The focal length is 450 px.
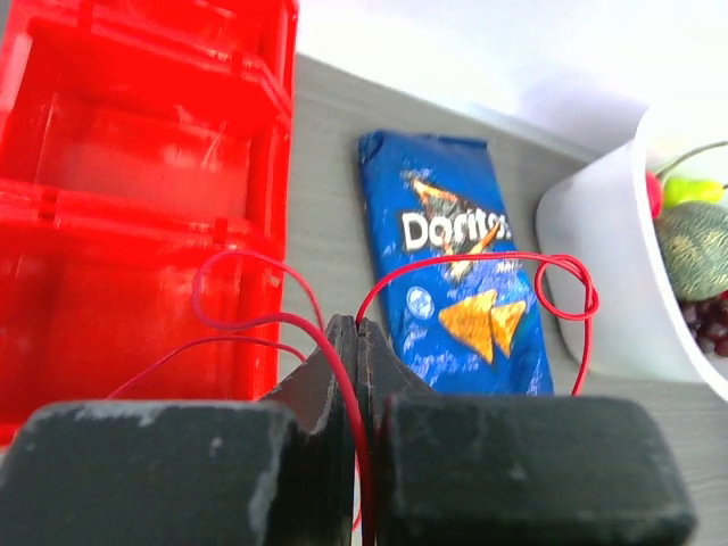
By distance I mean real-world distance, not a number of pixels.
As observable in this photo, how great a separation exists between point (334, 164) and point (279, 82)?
0.088 metres

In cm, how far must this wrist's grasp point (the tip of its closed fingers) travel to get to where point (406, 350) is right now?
24.0

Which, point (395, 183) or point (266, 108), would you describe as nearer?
point (266, 108)

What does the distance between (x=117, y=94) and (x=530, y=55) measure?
1.292ft

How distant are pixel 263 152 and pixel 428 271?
6.99 inches

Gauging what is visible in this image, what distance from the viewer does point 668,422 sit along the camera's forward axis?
1.844 ft

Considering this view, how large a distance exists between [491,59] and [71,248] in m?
0.429

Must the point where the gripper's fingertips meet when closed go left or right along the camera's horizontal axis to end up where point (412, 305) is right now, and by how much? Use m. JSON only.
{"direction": "right", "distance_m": 0.045}

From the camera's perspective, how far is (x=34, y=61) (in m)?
0.256

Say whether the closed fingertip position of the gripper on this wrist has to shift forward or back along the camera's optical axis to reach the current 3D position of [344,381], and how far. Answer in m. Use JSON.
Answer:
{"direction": "back", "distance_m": 0.060}

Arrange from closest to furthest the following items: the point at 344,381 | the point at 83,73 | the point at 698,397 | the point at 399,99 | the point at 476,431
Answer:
the point at 476,431 → the point at 344,381 → the point at 83,73 → the point at 399,99 → the point at 698,397

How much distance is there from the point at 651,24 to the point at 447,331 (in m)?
0.353

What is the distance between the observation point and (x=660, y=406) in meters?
0.561

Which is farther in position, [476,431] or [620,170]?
[620,170]

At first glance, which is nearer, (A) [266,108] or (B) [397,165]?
(A) [266,108]

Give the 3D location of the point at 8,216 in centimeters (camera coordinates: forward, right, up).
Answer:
(22.4, -18.1, 3.0)

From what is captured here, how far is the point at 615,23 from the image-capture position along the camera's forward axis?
16.59 inches

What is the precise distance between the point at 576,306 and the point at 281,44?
0.379 m

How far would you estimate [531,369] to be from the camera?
1.408ft

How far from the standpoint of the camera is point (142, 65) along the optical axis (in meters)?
0.286

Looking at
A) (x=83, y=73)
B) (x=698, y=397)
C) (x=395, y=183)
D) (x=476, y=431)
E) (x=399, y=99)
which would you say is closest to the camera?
(x=476, y=431)

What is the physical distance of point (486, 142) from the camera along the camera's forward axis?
50.2cm

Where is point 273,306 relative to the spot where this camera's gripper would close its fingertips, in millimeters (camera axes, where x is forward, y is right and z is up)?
(170, -62, -4)

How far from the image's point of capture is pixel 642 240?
14.99 inches

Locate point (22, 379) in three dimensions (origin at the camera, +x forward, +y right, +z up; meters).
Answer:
(0.274, -0.213, -0.064)

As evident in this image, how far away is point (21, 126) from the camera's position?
25.4 centimetres

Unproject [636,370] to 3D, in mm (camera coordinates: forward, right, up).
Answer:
(435, 267, -93)
